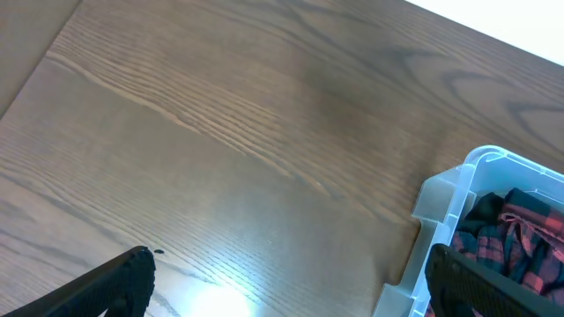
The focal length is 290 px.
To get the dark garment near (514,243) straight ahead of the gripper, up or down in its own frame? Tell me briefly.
You'd move down.
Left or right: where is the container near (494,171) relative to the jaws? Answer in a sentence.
To bring the tool in line with the container near (494,171), nudge it right.
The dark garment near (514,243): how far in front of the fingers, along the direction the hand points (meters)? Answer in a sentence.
The forward offset of the dark garment near (514,243) from the gripper's fingertips along the gripper's axis is 0.180 meters.
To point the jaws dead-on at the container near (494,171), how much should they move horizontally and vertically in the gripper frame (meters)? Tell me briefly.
Move the gripper 0.245 meters right and 0.085 meters down.
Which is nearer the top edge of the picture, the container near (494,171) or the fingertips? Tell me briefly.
The container near (494,171) is closer to the top edge than the fingertips.
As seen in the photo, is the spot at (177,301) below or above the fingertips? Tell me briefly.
In the photo, the spot at (177,301) is below the fingertips.
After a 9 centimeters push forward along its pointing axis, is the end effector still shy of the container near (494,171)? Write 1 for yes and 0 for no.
1
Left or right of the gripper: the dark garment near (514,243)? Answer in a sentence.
To reach the dark garment near (514,243), the hand has to go right.
